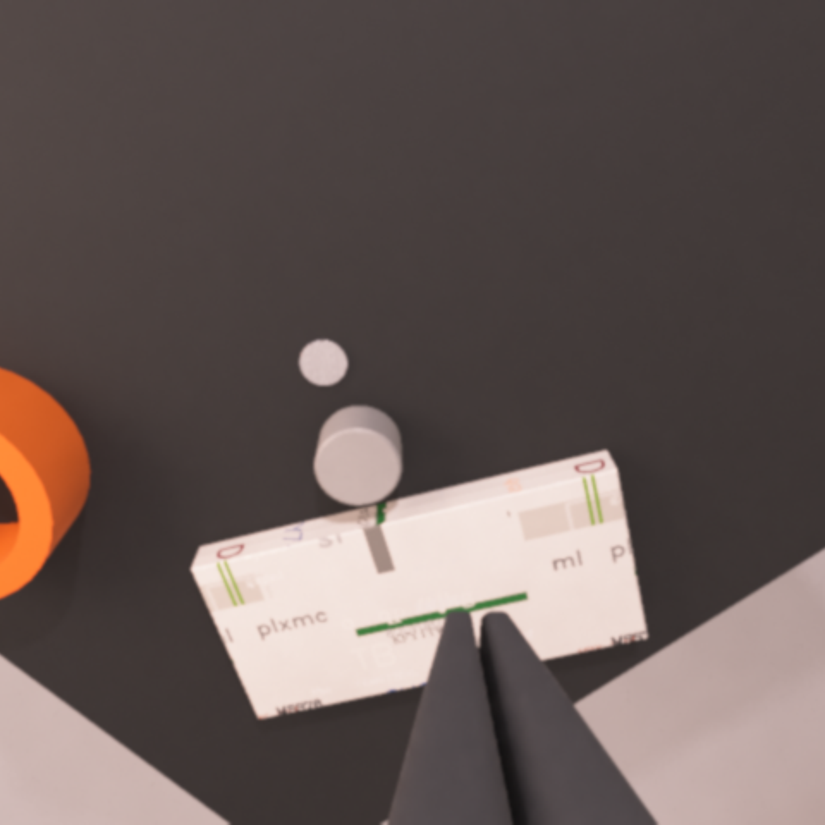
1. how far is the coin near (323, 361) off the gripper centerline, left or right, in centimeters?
It comes to 3.5 centimeters left.
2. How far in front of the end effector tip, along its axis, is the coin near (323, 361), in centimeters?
28.7 centimeters.
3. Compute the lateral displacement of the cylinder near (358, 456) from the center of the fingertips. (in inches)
Something like 0.7 inches left.
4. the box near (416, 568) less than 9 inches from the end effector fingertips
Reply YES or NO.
NO.
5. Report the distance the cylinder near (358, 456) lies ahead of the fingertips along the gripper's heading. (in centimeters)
26.0 centimeters along the approach axis.
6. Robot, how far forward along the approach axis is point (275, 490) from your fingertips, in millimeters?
288 millimeters from the fingertips.
